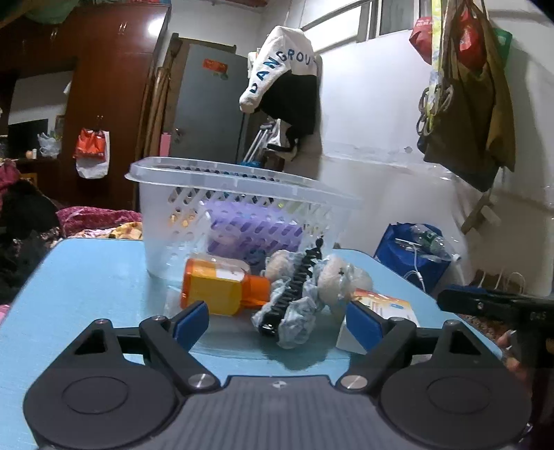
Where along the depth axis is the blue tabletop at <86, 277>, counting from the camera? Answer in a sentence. In camera coordinates, the blue tabletop at <86, 277> has a depth of 23.8 centimetres.
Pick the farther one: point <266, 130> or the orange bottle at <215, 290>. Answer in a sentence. Between point <266, 130> and the orange bottle at <215, 290>, the more distant from the lens is point <266, 130>.
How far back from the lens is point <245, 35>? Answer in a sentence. The z-distance from the camera to point <245, 35> is 227.4 centimetres.
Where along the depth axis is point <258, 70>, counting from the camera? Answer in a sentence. Point <258, 70> is at a depth of 110.1 centimetres.
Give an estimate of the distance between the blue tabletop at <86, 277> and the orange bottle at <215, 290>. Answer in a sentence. From the blue tabletop at <86, 277> to the orange bottle at <215, 290> it is 17.2 centimetres.
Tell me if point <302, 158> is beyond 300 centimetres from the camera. nope
